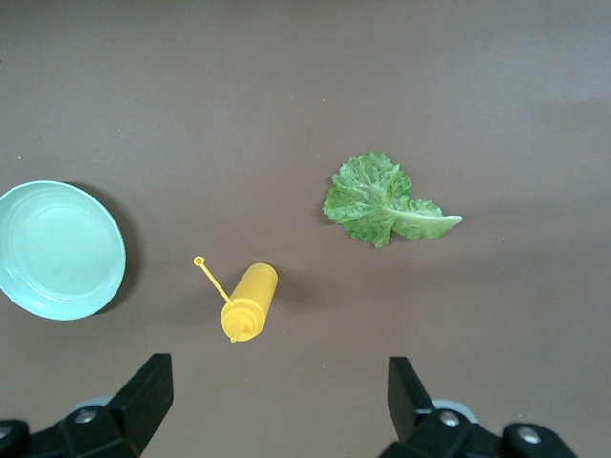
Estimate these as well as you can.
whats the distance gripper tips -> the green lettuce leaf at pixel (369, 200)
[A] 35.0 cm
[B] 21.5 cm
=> A
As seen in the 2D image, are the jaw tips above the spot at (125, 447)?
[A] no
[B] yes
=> B
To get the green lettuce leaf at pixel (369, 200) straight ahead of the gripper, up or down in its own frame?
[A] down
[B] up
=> B
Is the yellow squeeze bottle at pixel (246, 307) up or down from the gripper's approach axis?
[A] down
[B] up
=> A
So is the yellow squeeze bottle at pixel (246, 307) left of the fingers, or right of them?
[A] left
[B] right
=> A
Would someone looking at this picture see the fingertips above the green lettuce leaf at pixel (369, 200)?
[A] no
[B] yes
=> A
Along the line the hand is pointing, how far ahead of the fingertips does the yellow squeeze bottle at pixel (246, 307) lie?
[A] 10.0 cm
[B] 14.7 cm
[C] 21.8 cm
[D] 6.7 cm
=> C
